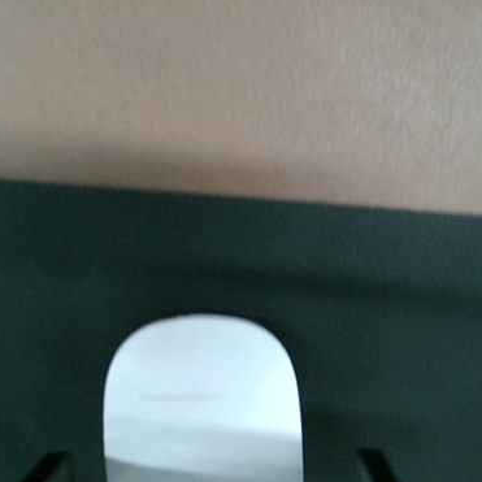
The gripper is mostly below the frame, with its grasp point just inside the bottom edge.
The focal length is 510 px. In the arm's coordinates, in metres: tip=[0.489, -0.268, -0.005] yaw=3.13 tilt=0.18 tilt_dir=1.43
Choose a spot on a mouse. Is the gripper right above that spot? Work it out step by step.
Mouse: pixel (203, 438)
Where the gripper would land: (216, 462)
Offset right in the image ≈ -0.002 m
Offset up in the image ≈ 0.018 m
Image right, in the arm's axes = (cos(yaw), sin(yaw)) = (cos(3.13), sin(3.13)) = (-1.000, 0.012)
Image up, in the arm's axes = (-sin(yaw), cos(yaw)) = (-0.012, -1.000)
Move = offset right × image right + offset up × image up = -0.002 × (-1.000, 0.012) + 0.018 × (-0.012, -1.000) = (0.002, -0.018) m
Target = tip + move = (0.489, -0.268) + (0.002, -0.018) = (0.491, -0.286) m
Distance to move = √(0.002² + (-0.018)²) = 0.018 m
Lined up (within 0.02 m)? 0.018 < 0.02, so yes
